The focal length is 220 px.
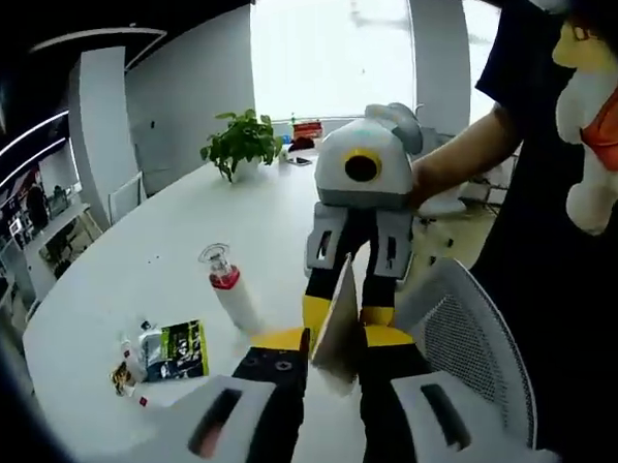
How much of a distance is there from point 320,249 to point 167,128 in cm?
343.2

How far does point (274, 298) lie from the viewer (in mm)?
404

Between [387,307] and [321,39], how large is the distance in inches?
101.65

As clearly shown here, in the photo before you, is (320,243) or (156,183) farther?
(156,183)

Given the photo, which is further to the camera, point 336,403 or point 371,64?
point 371,64

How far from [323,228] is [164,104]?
347.4cm

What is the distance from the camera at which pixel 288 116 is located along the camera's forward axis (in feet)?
7.29

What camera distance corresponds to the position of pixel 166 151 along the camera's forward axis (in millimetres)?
2639

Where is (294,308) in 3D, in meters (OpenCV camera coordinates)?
(-0.028, 0.140, 0.381)

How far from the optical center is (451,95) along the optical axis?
63.44 inches

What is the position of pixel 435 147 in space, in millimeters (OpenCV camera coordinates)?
(1023, -685, 1464)

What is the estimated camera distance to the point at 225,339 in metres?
0.33

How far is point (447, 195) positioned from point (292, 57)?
2.11 meters

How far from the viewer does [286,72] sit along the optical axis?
1940mm

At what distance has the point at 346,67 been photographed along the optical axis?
179.8 centimetres

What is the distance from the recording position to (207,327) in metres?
0.35

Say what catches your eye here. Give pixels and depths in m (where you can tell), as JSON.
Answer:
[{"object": "white tube", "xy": [338, 326]}, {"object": "white mesh chair", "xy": [469, 341]}, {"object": "white table", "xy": [110, 279]}, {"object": "white bottle", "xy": [230, 291], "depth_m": 0.276}, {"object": "small green packet", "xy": [179, 349], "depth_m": 0.297}, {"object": "green plant", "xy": [242, 142], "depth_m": 0.865}]

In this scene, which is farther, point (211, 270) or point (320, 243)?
point (211, 270)
